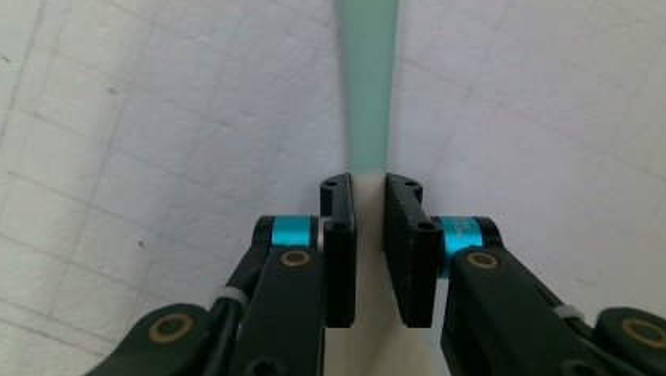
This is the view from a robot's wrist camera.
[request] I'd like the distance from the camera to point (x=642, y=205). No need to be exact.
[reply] Around 111 millimetres.
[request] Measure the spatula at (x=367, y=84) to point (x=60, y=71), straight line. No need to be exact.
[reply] About 91 millimetres apart.
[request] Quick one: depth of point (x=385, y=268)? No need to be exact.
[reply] 97 millimetres, roughly.
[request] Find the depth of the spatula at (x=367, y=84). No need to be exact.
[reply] About 99 millimetres.
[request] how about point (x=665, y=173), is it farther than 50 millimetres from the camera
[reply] yes
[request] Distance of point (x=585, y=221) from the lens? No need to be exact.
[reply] 111 millimetres from the camera.
